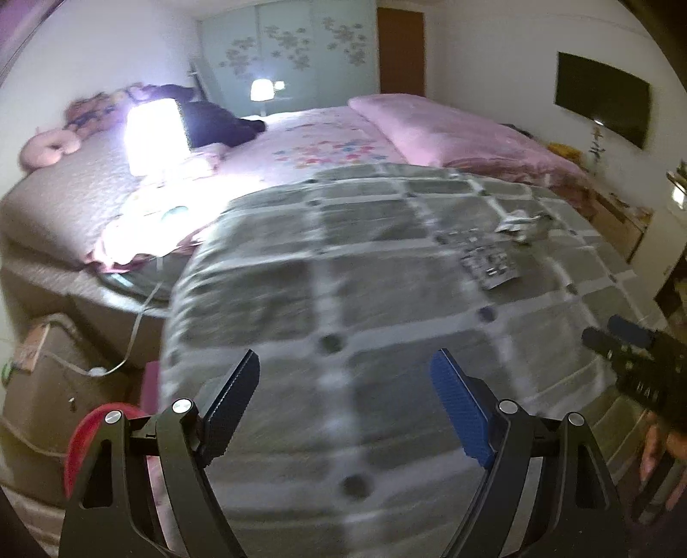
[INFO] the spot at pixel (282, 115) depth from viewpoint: 71.0 in
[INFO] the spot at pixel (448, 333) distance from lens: 7.3 in
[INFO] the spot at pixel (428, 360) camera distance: 6.7 in
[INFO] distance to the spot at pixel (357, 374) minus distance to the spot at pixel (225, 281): -2.3 in
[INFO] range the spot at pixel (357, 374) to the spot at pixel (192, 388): 4.6 in
